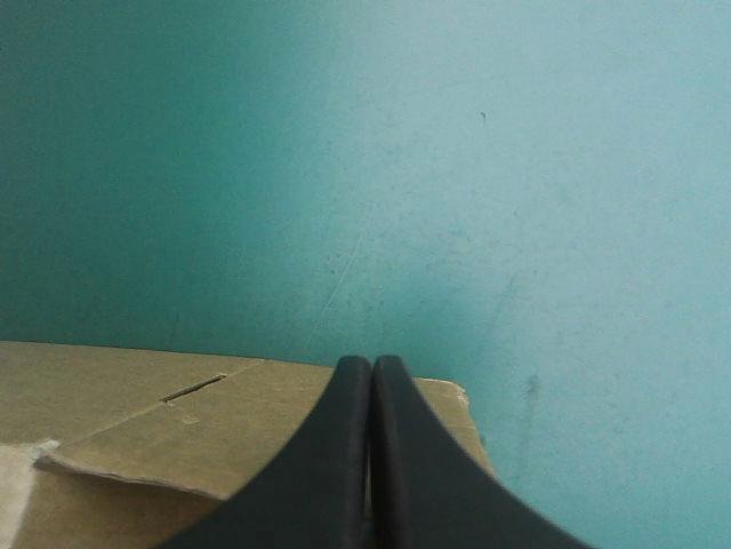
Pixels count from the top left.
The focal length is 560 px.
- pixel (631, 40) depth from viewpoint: 29 cm
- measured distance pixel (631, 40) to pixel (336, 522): 30 cm
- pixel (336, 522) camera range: 6 cm
